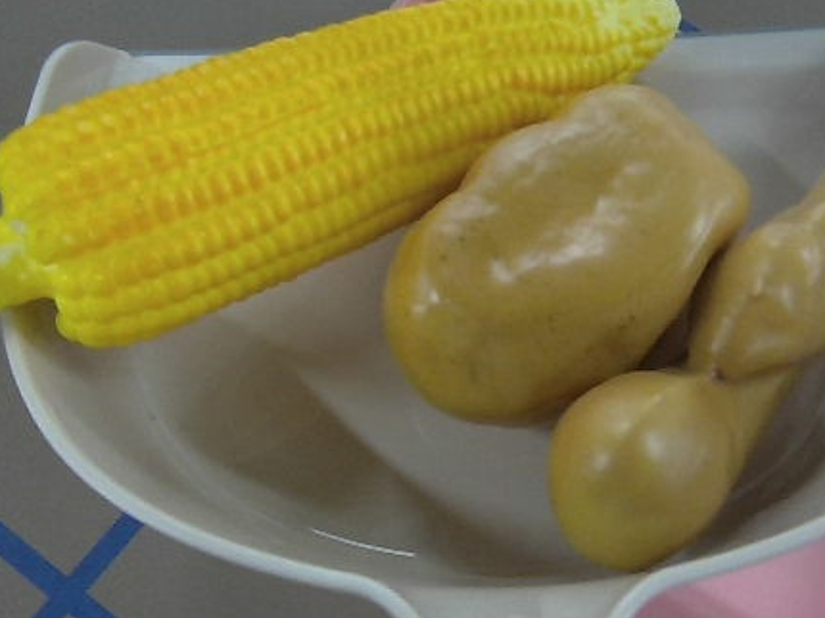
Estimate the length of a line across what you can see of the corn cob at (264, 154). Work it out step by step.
Physical size ≈ 4.8 cm
Opposite edges: (228, 55), (306, 267)
Size in pixels = √((306 − 228)² + (267 − 55)²) = 226 px
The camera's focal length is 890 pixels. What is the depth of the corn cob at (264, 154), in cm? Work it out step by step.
Depth = focal length × physical size ÷ size in pixels = 890 × 4.8 ÷ 226 = 18.9 cm
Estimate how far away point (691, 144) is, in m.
0.190
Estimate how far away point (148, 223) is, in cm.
17.2
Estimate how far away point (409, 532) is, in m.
0.205
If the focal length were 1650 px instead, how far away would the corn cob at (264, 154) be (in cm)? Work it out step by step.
Depth = focal length × physical size ÷ size in pixels = 1650 × 4.8 ÷ 226 = 35.0 cm
